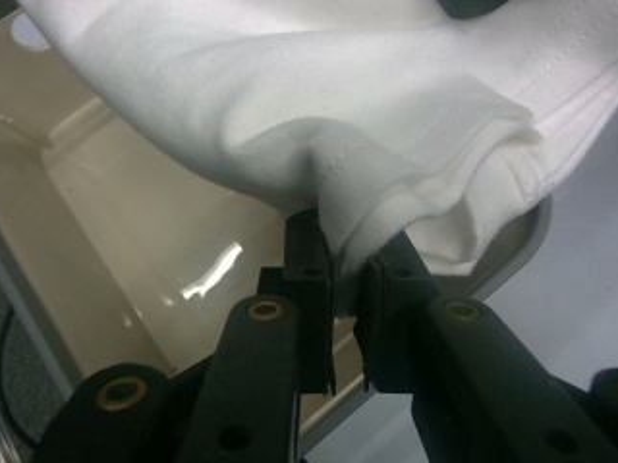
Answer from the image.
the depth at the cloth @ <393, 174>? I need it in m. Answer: 0.087
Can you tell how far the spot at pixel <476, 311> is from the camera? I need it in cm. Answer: 7.1
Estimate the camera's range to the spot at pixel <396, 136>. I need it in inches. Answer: 3.8
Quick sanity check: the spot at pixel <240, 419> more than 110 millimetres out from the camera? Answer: No.
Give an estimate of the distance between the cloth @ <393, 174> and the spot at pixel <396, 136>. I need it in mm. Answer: 13
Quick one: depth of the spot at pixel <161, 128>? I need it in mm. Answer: 92
